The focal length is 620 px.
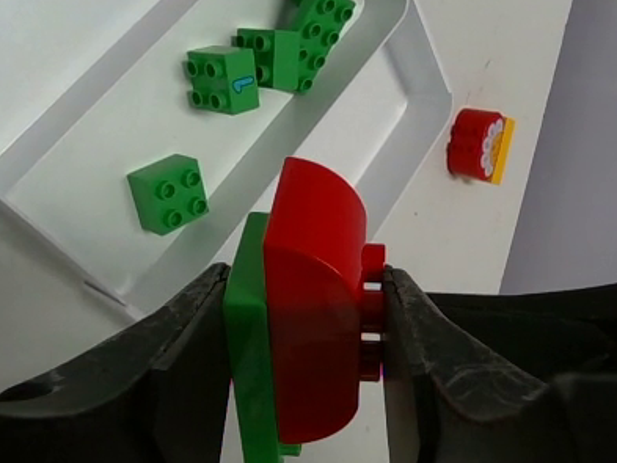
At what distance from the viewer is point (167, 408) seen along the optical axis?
0.277ft

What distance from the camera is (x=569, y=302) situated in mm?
187

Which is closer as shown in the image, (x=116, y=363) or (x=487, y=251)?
(x=116, y=363)

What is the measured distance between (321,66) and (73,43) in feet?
0.487

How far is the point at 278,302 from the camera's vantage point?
12.4cm

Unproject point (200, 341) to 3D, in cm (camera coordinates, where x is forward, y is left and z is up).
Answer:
(10.4, 1.8, -1.8)

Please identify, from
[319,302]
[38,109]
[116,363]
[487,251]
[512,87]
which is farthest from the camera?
[487,251]

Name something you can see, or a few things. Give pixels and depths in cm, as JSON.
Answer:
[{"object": "red arched lego", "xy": [319, 284], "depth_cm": 12.1}, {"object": "green plate", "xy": [251, 379], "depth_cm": 13.8}]

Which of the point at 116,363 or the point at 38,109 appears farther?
the point at 38,109

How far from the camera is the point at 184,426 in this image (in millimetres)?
95

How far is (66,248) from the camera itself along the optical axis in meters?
0.304

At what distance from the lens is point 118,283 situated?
0.331 metres

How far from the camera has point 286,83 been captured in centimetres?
34.1

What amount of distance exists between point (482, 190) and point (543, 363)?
1.506ft

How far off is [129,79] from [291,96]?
0.113 meters

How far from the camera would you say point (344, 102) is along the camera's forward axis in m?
0.433

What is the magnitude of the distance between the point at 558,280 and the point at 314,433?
0.664m

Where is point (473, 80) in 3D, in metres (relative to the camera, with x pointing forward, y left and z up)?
(0.566, -0.154, 0.141)
